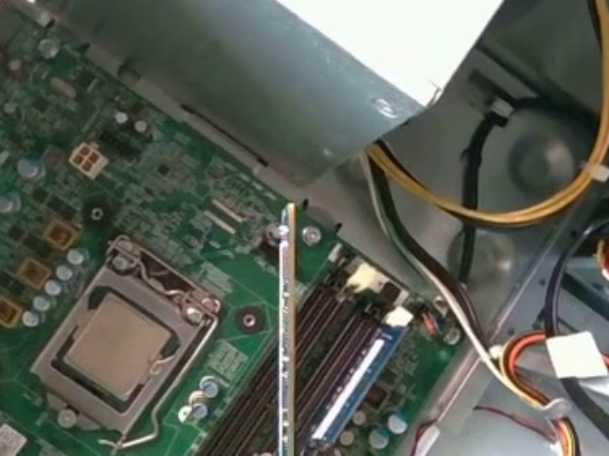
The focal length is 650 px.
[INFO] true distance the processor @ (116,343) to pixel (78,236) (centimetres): 5
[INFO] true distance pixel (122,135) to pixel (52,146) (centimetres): 3
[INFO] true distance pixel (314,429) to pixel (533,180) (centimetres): 15
